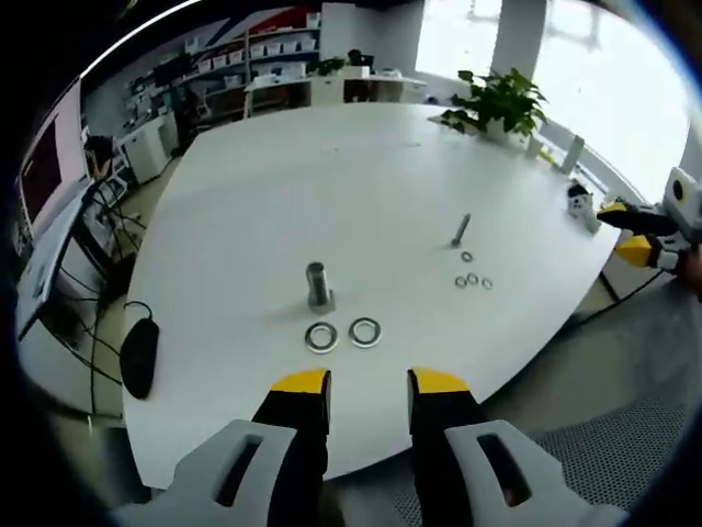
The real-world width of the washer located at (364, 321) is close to 0.034 m.
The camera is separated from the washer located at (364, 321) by 0.251 m.
